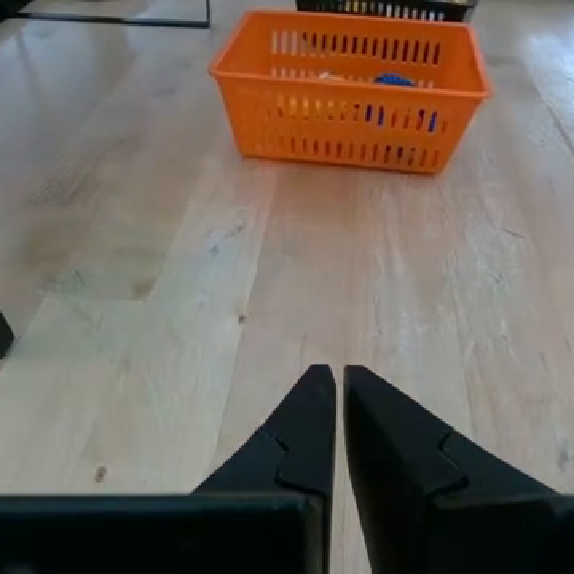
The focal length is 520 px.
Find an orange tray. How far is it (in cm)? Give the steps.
Position in the image: (349, 86)
Edge pixels: (209, 69), (487, 96)
Span in the image = sqrt((487 - 209)^2 + (96 - 69)^2) = 279 px
Real span: about 15.3 cm
Distance = focal length * real span / span in the image = 520 * 15.3 / 279 = 28.5 cm
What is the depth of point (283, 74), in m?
0.383
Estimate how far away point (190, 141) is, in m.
0.352
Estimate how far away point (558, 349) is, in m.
0.227
